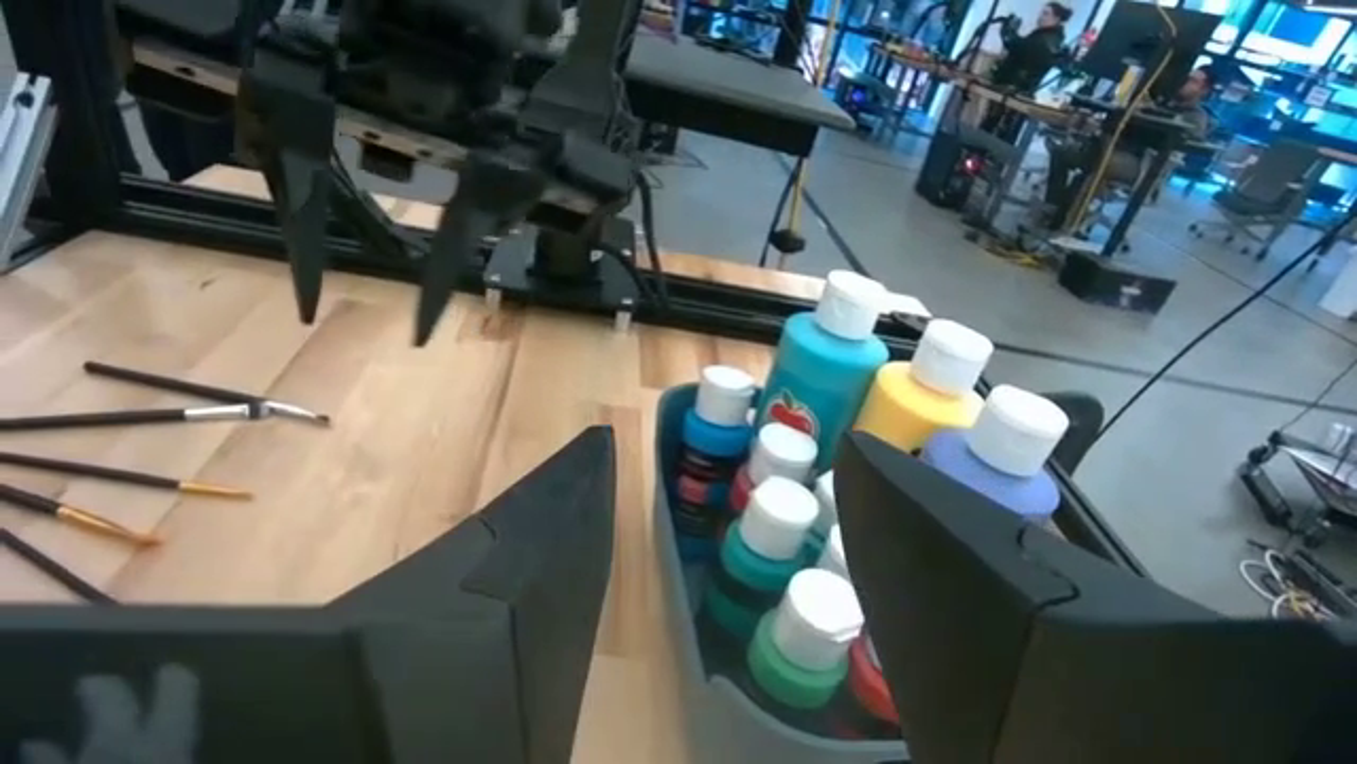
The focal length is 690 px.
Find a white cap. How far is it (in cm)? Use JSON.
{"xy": [1020, 427], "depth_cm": 23.5}
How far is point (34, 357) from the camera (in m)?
0.390
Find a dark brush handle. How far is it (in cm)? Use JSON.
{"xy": [115, 372], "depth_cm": 39.0}
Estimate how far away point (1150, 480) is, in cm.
232.1
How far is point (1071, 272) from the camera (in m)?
3.996
